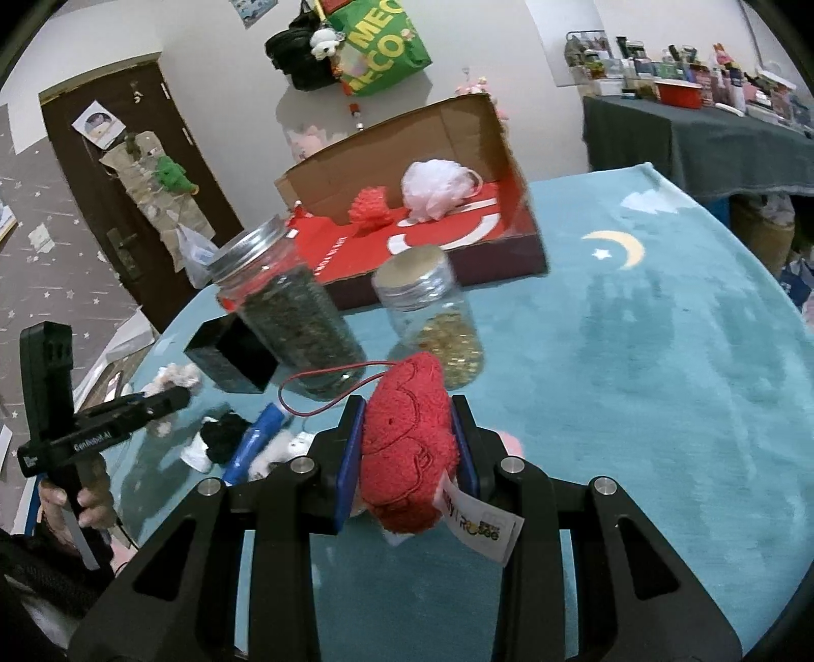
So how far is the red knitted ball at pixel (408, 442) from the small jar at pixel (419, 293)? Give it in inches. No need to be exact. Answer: Approx. 3 in
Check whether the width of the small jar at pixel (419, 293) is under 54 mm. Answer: Yes
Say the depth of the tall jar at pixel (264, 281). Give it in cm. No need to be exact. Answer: Approx. 16 cm
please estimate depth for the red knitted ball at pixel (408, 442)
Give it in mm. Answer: Approx. 91 mm
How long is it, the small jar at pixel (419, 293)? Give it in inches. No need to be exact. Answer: Approx. 3 in
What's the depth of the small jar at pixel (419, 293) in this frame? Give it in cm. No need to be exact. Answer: Approx. 15 cm
